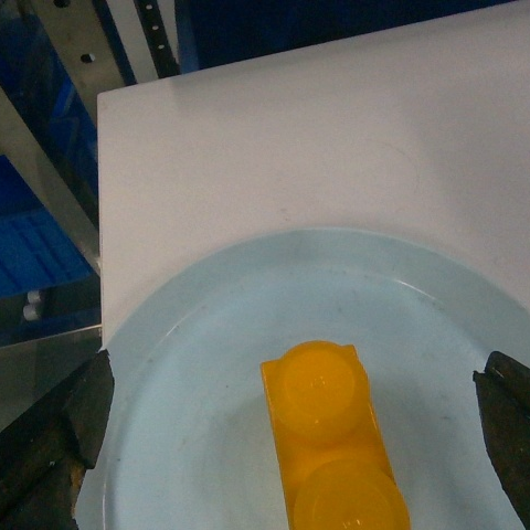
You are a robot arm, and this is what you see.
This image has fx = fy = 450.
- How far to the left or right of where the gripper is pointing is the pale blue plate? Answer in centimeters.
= left by 3.1
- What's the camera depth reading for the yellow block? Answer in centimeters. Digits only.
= 11.2
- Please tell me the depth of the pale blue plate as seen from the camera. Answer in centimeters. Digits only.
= 16.5
